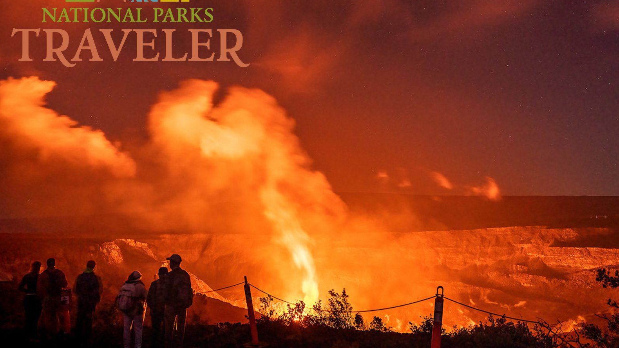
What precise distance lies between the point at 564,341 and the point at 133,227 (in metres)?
51.5

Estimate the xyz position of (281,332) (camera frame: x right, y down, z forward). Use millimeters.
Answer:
(-790, 4499, 12830)

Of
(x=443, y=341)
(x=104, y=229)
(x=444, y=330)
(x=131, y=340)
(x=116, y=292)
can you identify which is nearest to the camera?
(x=131, y=340)

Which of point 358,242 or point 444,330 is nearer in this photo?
point 444,330

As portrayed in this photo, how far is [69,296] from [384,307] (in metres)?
37.9

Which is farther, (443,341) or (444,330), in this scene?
(444,330)

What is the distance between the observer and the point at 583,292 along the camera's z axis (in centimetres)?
3610

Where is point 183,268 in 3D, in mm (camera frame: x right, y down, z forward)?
(-12256, 9179, 43957)

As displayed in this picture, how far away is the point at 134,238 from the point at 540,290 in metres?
35.6

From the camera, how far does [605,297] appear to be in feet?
115

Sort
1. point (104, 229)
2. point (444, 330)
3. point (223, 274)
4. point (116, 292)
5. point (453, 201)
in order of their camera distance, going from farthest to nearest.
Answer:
point (453, 201) > point (104, 229) > point (223, 274) > point (116, 292) > point (444, 330)

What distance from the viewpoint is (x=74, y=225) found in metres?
64.6

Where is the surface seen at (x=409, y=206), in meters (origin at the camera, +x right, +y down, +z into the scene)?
(15.79, 5.18, 70.25)

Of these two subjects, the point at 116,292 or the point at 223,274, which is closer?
the point at 116,292

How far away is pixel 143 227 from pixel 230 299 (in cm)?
2066

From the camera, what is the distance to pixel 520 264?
40.9 m

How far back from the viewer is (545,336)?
48.9 feet

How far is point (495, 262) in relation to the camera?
42.5 meters

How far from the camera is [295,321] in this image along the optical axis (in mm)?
14955

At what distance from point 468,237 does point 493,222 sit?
836 cm

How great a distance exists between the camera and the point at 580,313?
34909mm

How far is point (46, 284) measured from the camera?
10.8m

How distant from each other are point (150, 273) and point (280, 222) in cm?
1317
